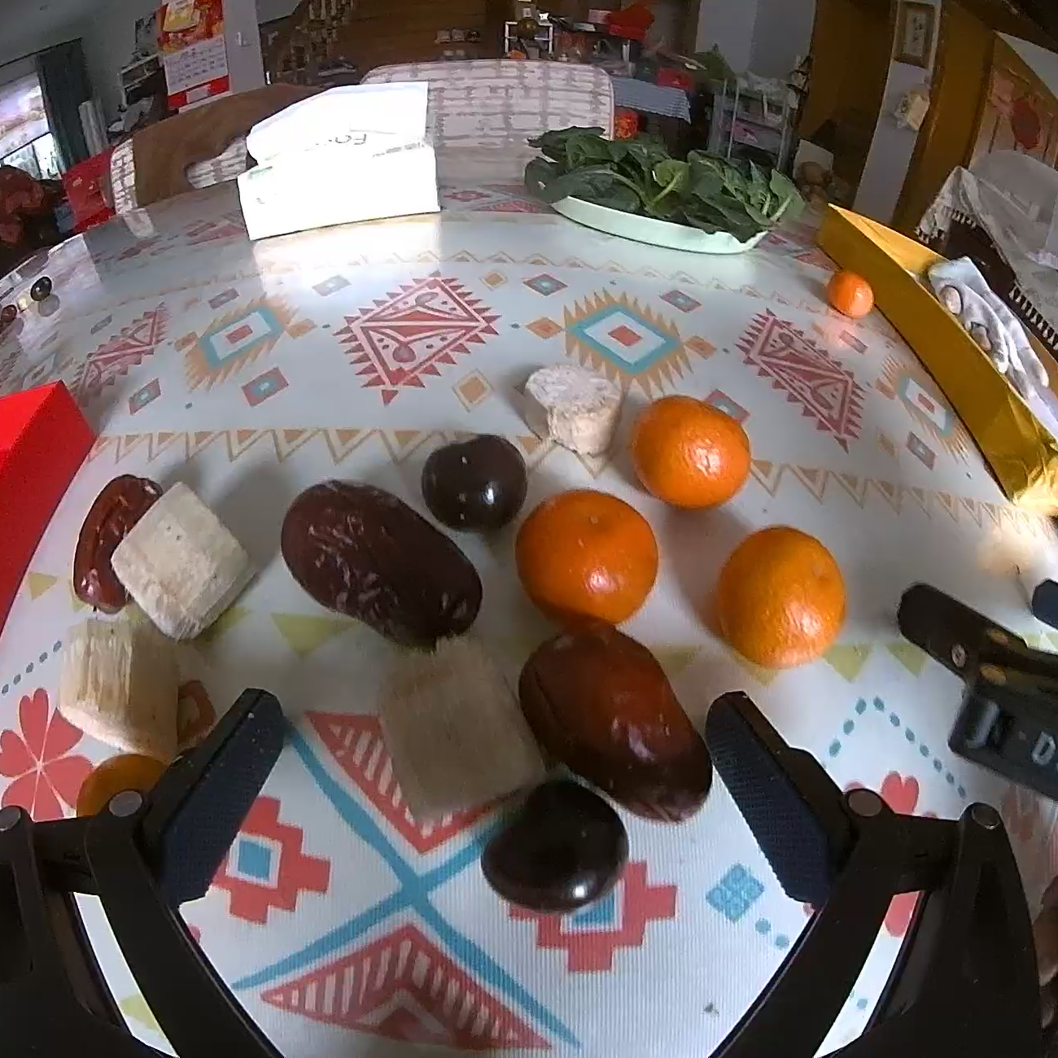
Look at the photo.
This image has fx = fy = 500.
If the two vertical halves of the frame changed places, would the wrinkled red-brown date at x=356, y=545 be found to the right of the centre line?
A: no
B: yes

B

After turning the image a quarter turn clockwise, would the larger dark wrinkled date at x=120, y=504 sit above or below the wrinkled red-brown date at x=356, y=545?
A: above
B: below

A

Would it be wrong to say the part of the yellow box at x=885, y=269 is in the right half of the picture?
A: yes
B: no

B

